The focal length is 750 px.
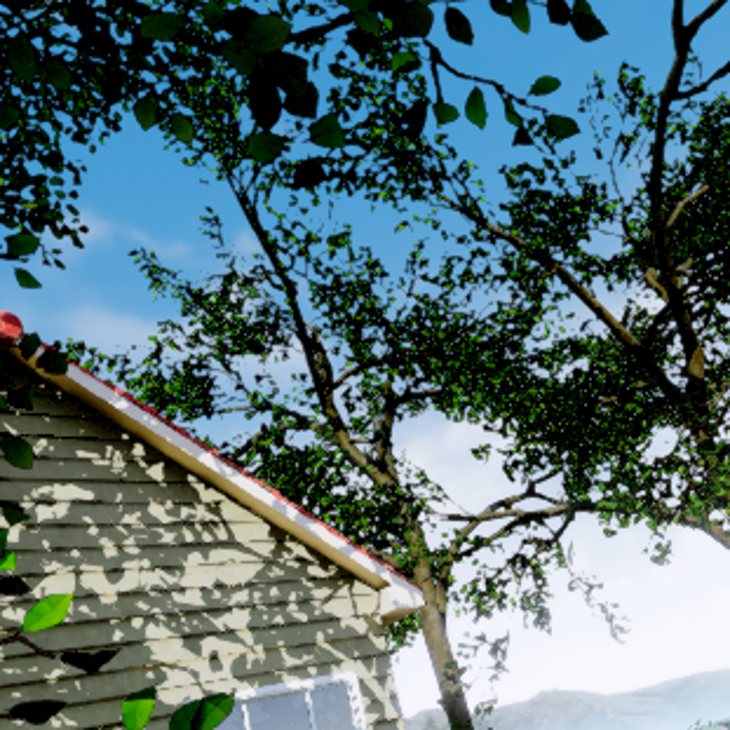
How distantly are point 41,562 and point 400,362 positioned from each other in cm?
2520

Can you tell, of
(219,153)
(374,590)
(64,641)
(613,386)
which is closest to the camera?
(64,641)

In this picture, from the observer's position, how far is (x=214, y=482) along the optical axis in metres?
9.01

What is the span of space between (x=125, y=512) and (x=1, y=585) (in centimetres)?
577

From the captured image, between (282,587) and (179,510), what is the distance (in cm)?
145

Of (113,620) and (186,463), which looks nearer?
(113,620)

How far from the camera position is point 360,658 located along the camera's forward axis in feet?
28.7

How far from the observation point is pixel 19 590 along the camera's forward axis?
281cm

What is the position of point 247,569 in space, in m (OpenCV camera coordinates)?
(-1.28, 2.37, 8.69)

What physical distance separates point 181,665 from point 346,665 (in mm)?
1885

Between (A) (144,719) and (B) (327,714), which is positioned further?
(B) (327,714)

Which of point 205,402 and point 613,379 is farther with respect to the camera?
point 205,402

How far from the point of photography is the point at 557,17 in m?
2.43

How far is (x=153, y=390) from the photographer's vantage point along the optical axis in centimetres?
3534

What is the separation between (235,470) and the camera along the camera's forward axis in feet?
29.5

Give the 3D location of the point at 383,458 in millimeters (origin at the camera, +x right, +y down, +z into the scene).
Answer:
(991, 4201, 32482)

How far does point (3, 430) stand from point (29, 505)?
0.84m

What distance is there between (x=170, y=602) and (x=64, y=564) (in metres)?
1.07

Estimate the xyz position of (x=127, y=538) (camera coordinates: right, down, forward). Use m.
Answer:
(-2.41, 1.87, 8.23)

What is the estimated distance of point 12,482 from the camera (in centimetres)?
802

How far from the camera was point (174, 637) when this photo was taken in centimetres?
790

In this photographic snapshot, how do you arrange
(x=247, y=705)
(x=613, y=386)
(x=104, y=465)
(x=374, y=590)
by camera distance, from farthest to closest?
(x=613, y=386)
(x=374, y=590)
(x=104, y=465)
(x=247, y=705)

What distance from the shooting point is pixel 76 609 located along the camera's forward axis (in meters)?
7.60
